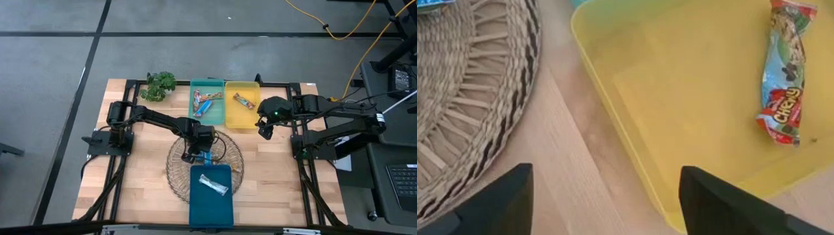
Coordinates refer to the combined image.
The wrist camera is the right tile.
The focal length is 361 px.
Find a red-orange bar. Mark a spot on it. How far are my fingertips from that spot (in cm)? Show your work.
Where the fingertips would meet: at (610, 182), depth ≈ 10.9 cm
Red-orange bar: at (783, 73), depth ≈ 30.2 cm
Forward = object depth − fingertip depth = 30.2 − 10.9 = 19.3 cm
Right of the fingertips ≈ 16.5 cm
Down from the fingertips ≈ -5.9 cm
Total distance = √(forward² + right² + down²) = √(19.3² + 16.5² + (-5.9)²) = 26.1 cm
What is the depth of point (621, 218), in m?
0.300
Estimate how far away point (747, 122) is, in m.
0.313
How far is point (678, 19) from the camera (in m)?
0.335
